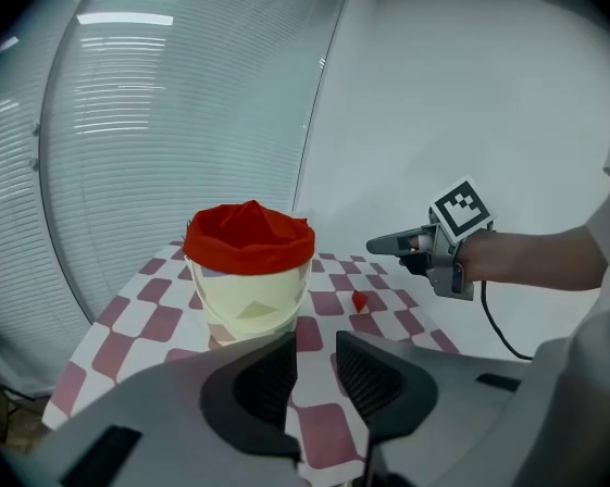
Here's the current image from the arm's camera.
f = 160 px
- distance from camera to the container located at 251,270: 165 mm
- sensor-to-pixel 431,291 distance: 640 mm
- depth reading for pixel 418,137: 627 mm
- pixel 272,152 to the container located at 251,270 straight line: 710 mm
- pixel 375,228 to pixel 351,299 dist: 586 mm
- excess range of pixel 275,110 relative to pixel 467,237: 466 mm
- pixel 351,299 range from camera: 409 mm
